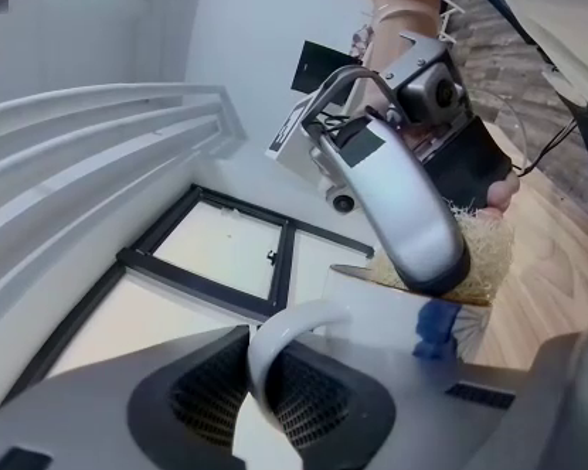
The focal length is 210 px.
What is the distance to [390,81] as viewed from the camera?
0.113m

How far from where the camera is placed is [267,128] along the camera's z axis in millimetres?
2160

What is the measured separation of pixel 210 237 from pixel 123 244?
54.4 cm

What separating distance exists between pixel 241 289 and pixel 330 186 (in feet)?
3.491

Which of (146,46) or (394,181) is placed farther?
(146,46)

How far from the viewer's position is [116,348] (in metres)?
0.651

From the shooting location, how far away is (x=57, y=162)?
0.522 metres

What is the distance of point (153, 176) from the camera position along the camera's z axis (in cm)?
109.6

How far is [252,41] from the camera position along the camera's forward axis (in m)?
1.714

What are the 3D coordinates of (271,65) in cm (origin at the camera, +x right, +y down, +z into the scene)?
(-16.5, -173.9, 184.2)

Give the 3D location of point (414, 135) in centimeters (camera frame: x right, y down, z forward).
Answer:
(8.3, -6.5, 13.1)

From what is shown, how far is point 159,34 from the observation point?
5.239 ft

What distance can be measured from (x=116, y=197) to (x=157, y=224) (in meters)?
0.346

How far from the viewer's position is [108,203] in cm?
79.5

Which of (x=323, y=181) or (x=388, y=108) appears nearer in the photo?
(x=388, y=108)

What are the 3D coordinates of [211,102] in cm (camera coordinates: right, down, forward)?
(-81.8, -140.4, 190.5)

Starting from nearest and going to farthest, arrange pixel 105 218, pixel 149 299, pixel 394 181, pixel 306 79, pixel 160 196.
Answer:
pixel 394 181, pixel 105 218, pixel 149 299, pixel 160 196, pixel 306 79

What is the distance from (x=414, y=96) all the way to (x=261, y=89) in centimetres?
239.2

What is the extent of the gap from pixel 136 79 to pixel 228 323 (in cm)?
301.3

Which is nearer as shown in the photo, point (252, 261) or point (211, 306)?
point (211, 306)

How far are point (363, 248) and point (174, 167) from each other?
1.603 metres

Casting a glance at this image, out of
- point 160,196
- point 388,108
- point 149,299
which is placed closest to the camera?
point 388,108

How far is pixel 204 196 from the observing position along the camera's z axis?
5.237 feet
